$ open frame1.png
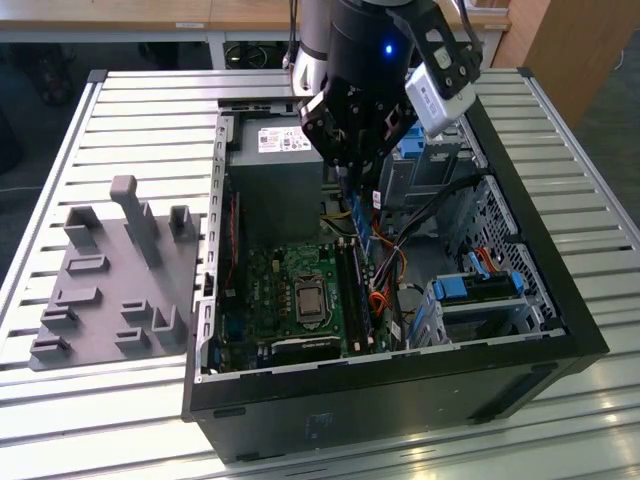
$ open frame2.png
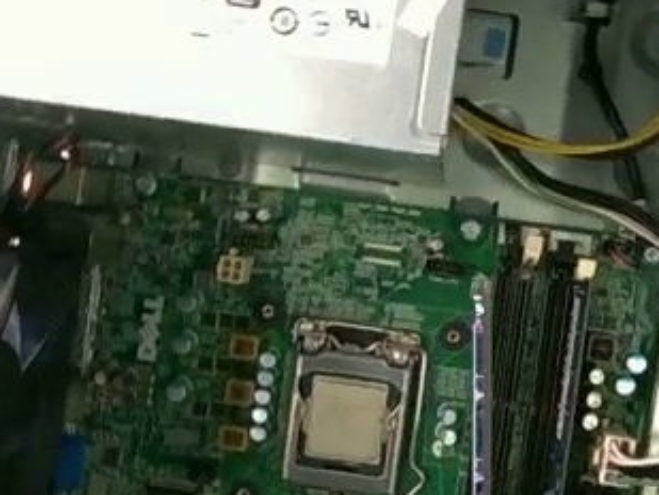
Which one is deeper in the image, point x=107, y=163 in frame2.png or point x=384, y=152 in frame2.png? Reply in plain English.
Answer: Point x=107, y=163 in frame2.png, I'd say.
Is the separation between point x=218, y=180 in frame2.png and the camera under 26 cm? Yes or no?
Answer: No.
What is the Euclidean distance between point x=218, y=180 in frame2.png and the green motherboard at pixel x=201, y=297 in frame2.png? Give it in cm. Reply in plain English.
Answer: I'd say 4.7 cm.
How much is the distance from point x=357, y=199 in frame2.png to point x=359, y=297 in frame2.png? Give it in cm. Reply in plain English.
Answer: Around 3.9 cm.
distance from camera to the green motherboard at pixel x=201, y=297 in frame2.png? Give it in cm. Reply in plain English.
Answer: Close to 34.7 cm.
